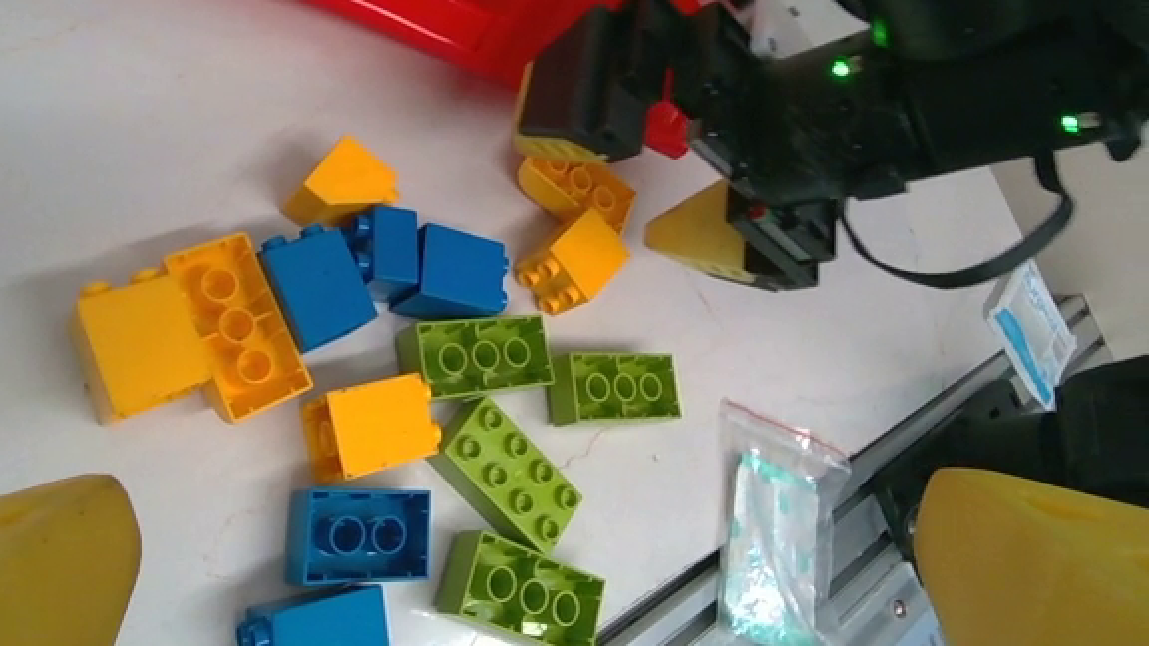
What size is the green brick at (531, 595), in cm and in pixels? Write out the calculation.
True span ≈ 6.8 cm
Opposite edges: (445, 565), (598, 619)
Span in pixels = √((598 − 445)² + (619 − 565)²) = 162 px
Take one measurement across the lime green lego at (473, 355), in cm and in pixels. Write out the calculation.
True span ≈ 3.2 cm
Opposite edges: (472, 319), (476, 394)
Span in pixels = √((476 − 472)² + (394 − 319)²) = 75 px
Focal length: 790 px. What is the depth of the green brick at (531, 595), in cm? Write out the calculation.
Depth = focal length × true span ÷ span in pixels = 790 × 6.8 ÷ 162 = 33.2 cm
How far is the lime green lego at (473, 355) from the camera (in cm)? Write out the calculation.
Depth = focal length × true span ÷ span in pixels = 790 × 3.2 ÷ 75 = 33.7 cm
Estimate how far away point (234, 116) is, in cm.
32.8
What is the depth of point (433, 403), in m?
0.332
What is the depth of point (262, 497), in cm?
28.5
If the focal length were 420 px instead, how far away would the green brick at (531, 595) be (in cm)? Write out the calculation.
Depth = focal length × true span ÷ span in pixels = 420 × 6.8 ÷ 162 = 17.6 cm
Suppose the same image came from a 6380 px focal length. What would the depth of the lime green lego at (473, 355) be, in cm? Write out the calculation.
Depth = focal length × true span ÷ span in pixels = 6380 × 3.2 ÷ 75 = 272.2 cm
